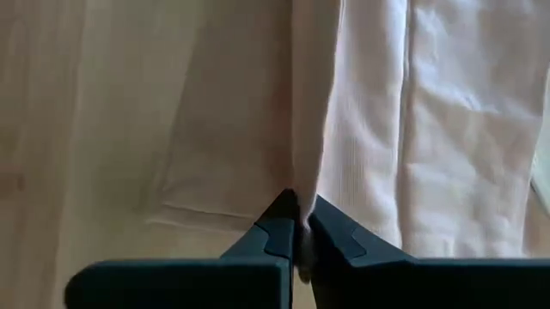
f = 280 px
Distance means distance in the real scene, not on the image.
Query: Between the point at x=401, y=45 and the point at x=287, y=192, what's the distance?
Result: Around 0.116 m.
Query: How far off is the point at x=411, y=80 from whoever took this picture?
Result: Around 0.158 m.
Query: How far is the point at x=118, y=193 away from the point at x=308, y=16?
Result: Around 0.119 m.
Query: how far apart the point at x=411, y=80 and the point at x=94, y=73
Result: Around 0.158 m.
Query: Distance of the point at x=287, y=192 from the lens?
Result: Around 0.100 m.
